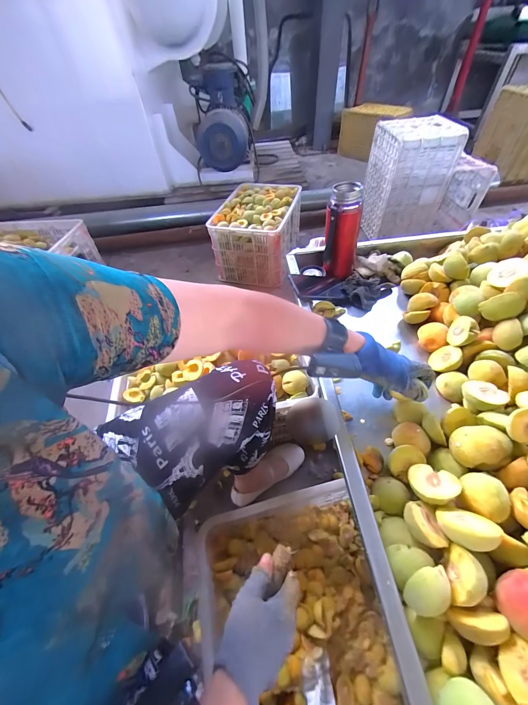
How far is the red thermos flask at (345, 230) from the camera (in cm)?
64.1
